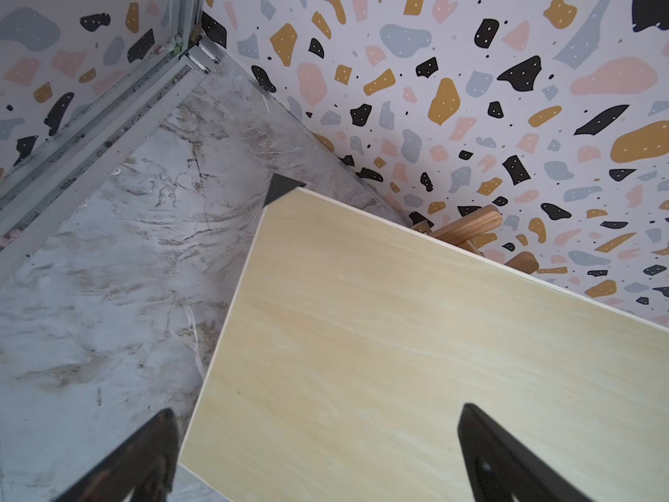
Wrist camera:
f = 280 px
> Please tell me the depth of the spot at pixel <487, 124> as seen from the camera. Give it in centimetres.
42.8
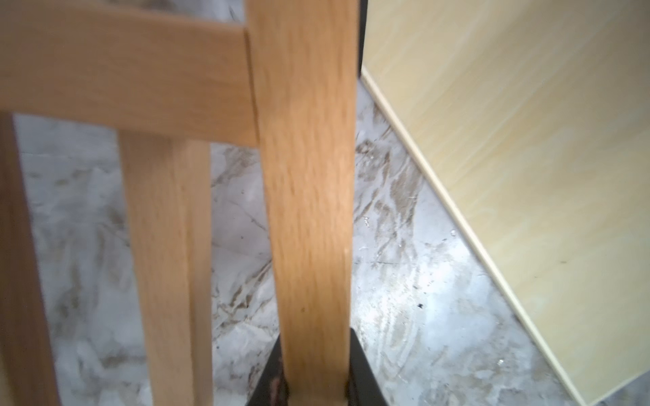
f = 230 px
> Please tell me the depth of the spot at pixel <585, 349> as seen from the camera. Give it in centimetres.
16.0
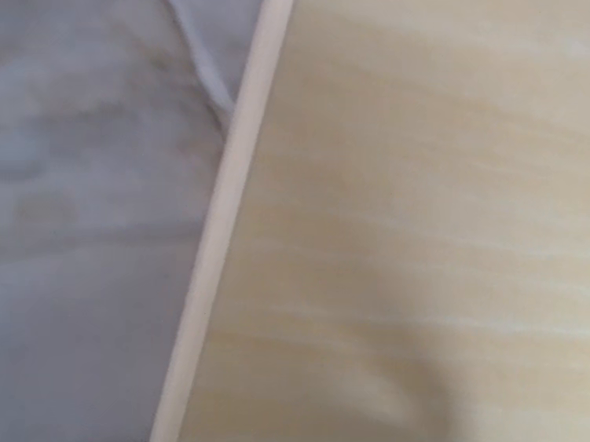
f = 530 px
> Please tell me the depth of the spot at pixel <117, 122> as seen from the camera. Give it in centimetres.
8.5
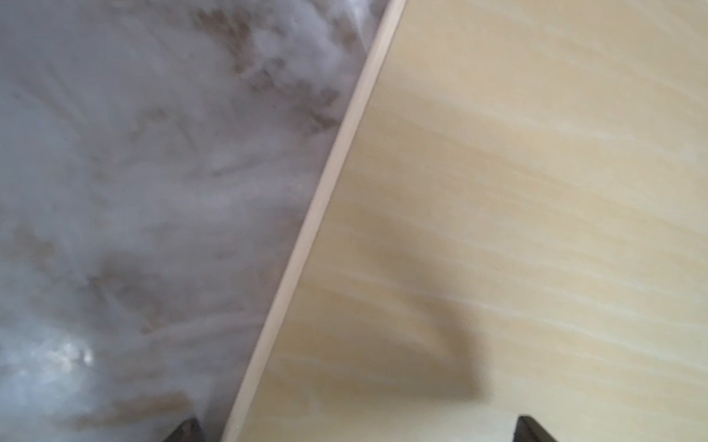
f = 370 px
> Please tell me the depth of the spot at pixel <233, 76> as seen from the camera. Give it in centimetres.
8.8
